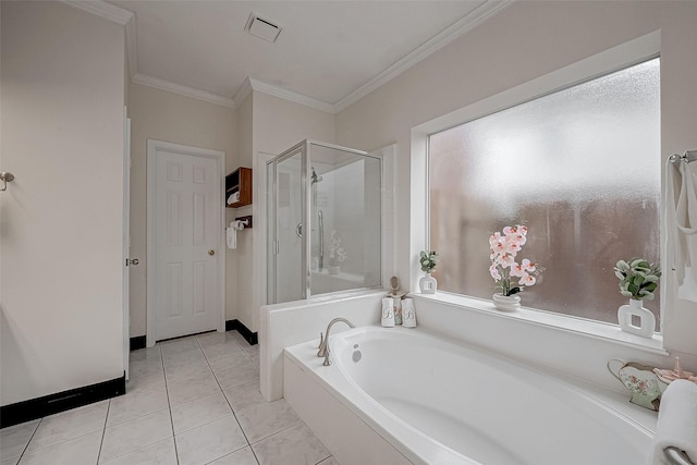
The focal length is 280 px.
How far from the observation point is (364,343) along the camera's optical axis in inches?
79.4

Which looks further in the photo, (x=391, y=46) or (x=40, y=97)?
(x=391, y=46)

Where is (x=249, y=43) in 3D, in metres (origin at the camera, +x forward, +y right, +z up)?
(2.25, -0.79, 1.51)

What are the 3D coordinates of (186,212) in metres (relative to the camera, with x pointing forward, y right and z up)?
(3.04, -1.75, 0.21)

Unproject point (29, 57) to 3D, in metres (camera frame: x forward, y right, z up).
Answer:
(1.70, -1.93, 1.06)

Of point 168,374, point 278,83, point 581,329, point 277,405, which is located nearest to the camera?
point 581,329

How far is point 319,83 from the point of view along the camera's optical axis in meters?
2.84

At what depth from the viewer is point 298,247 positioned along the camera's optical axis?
229 cm

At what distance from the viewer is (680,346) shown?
3.92ft

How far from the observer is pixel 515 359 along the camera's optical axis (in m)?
1.67

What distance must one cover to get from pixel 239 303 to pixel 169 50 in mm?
2492

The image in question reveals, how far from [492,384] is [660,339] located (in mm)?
791

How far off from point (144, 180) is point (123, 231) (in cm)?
97

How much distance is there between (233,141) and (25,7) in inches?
66.7

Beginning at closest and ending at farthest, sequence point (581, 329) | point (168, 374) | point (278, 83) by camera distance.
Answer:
point (581, 329) → point (168, 374) → point (278, 83)

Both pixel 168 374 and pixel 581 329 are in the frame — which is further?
pixel 168 374

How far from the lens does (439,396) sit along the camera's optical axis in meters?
1.75

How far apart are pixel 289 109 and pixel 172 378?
270cm

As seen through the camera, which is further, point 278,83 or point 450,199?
point 278,83

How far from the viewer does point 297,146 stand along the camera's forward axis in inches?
88.5

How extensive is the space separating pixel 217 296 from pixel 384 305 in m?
2.01

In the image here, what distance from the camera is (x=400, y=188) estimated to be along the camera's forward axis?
250 centimetres

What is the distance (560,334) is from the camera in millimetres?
1511
